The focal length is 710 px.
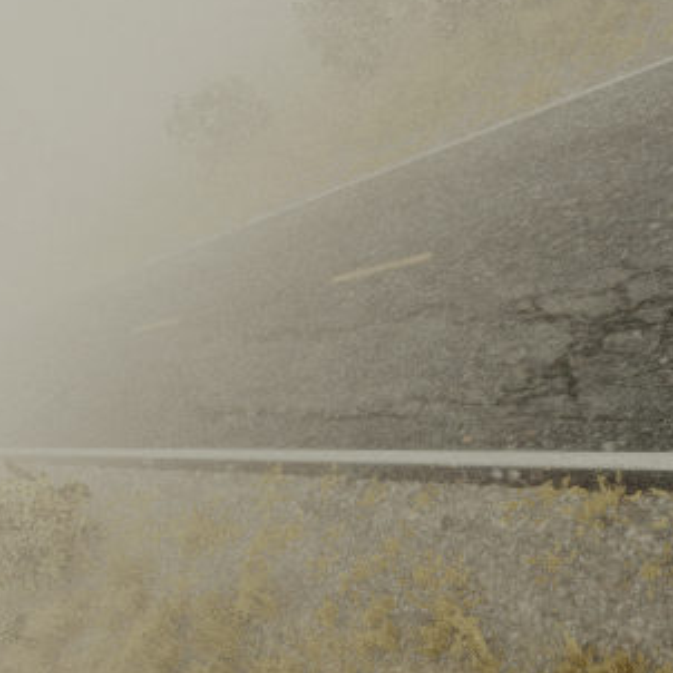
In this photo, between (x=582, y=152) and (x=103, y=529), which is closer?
(x=582, y=152)

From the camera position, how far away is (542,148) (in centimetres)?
1144

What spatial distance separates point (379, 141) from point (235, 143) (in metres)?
10.2

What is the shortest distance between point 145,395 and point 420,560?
28.2ft

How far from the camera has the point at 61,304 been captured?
2599 centimetres

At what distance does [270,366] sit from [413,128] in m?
7.21

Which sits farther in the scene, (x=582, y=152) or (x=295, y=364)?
(x=295, y=364)

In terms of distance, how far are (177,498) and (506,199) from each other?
23.0ft

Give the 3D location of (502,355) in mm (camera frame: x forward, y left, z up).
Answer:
(8634, -1926, -202)

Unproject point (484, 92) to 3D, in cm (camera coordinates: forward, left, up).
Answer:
(1494, -303, 513)

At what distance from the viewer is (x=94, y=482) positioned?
45.4 feet

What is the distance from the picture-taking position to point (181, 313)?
1660 centimetres

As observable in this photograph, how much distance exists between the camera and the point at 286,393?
36.6 ft

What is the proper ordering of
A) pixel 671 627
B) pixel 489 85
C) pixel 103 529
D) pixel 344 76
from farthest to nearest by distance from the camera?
pixel 344 76, pixel 489 85, pixel 103 529, pixel 671 627

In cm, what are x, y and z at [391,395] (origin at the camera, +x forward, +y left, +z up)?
(947, -67, -75)

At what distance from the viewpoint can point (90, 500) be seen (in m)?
13.3

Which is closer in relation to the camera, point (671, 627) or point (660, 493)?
point (671, 627)

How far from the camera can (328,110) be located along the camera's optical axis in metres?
20.3

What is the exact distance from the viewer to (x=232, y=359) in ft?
43.1

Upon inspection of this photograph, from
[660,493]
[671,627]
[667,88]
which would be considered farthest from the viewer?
[667,88]
